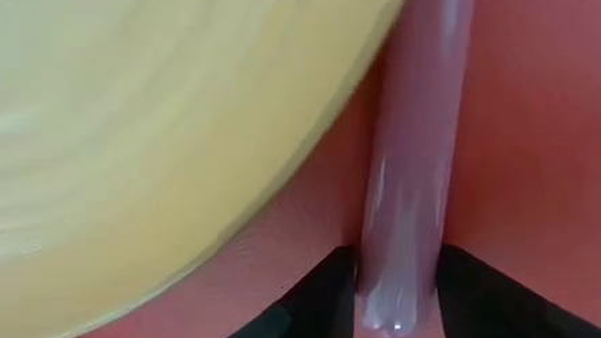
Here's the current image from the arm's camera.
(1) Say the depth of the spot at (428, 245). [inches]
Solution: Roughly 3.9 inches.
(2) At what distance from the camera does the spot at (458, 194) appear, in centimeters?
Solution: Its depth is about 10.0 centimeters.
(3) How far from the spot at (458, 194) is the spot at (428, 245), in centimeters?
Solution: 1.4 centimeters or so.
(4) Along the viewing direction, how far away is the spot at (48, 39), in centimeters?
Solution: Approximately 10.0 centimeters.
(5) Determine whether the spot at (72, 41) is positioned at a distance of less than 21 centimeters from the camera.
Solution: yes
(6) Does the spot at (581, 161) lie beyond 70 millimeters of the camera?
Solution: yes
